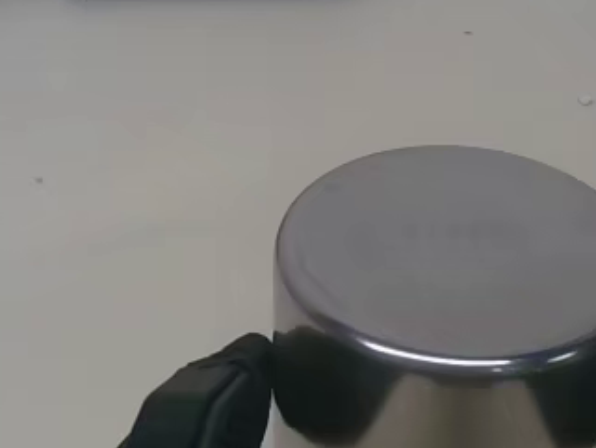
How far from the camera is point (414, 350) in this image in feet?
0.266

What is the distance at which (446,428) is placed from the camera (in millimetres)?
83

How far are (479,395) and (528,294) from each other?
0.052 feet

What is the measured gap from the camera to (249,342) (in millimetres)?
106

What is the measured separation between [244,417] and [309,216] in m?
0.030

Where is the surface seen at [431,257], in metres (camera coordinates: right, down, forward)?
(0.018, 0.004, 0.096)

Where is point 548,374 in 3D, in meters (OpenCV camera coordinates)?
(0.028, 0.017, 0.080)

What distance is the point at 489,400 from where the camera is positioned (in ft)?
0.264

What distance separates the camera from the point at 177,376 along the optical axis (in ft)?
0.297

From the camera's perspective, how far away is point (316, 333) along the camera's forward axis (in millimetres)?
88

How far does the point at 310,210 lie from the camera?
0.106 meters

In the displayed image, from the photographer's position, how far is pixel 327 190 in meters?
0.110

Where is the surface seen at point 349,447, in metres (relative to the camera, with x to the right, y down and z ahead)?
(0.007, 0.029, 0.092)

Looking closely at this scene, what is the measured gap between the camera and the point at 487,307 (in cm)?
8.7
